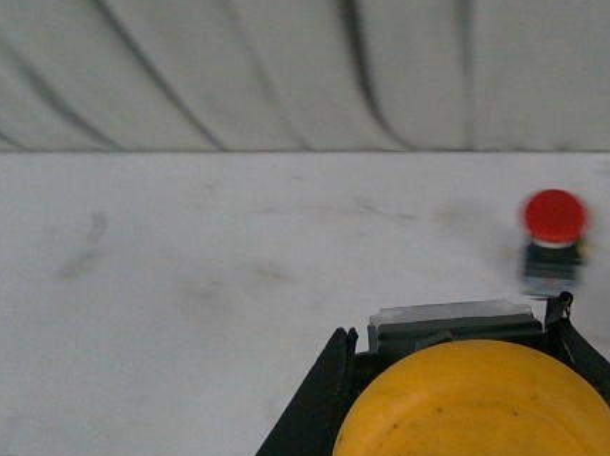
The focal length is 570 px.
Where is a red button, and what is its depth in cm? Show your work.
Pixel: (555, 212)
Opposite edges: (523, 217), (586, 217)
Span in the image = 586 - 523 = 63 px
Physical span ≈ 3.5 cm
Depth = focal length * physical span / span in the image = 570 * 3.5 / 63 = 31.7 cm
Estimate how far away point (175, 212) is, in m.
0.486
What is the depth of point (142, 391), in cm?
38.6
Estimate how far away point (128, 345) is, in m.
0.411
